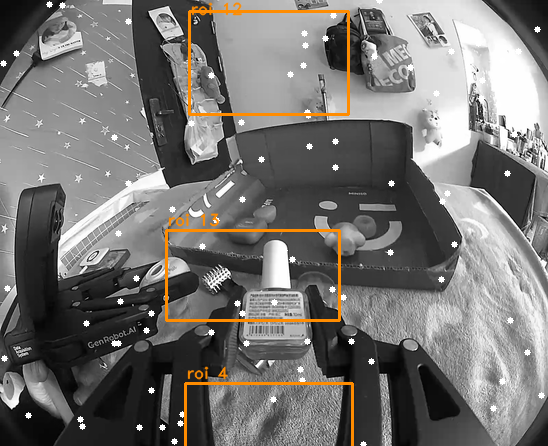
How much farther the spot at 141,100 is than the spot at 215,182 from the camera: 256 mm.
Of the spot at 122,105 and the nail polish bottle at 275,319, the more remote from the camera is the spot at 122,105.
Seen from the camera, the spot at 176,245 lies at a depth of 285 mm.
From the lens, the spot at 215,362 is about 64 mm away.
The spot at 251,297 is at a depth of 104 mm.
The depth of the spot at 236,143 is 428 mm.
